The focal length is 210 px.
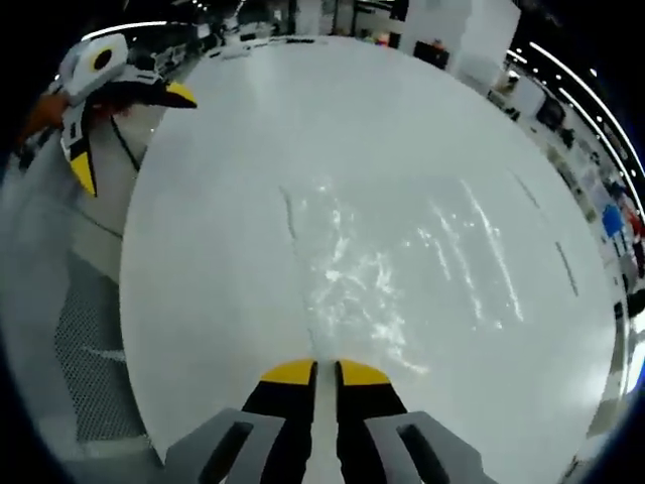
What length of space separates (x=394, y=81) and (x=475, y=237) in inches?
16.85

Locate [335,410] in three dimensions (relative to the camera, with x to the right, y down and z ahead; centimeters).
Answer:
(0.7, 9.7, 11.0)

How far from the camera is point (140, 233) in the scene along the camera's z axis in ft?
0.49

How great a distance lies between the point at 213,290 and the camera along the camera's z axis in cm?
13.7

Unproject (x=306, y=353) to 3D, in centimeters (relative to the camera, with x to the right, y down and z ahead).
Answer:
(-1.0, 6.1, 12.5)

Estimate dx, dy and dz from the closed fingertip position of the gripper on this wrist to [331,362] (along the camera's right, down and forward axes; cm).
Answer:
(-0.6, 1.1, -0.4)

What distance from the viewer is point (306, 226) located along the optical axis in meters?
0.16

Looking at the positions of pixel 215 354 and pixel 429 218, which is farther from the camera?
pixel 429 218

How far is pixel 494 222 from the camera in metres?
0.19

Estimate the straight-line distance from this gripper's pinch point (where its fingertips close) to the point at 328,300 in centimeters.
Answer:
3.0

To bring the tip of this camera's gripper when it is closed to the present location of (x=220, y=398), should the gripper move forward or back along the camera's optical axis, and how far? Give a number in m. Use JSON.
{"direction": "back", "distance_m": 0.021}

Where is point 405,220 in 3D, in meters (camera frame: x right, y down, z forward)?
(0.071, -0.032, 0.173)

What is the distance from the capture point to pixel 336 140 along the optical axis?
21.2 centimetres

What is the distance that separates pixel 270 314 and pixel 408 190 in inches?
6.51

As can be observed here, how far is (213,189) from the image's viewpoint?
0.17 m

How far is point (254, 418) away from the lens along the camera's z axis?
5.2 cm

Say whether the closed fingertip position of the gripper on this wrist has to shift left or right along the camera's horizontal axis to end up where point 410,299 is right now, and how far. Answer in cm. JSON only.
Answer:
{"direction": "right", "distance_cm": 5.2}

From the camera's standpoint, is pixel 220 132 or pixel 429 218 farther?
pixel 220 132

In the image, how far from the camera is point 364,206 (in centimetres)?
17.5

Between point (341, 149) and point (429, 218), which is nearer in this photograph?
point (429, 218)

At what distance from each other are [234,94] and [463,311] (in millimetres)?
445

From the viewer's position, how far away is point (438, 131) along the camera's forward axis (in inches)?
10.05

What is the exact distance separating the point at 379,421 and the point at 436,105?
19.75 inches

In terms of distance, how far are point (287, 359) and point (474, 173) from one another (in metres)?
0.30

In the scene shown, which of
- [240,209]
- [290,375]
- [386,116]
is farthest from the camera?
[386,116]

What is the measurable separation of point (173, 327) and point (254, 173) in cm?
15.0

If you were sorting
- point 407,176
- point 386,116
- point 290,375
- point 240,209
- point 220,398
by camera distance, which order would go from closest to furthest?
point 290,375
point 220,398
point 240,209
point 407,176
point 386,116
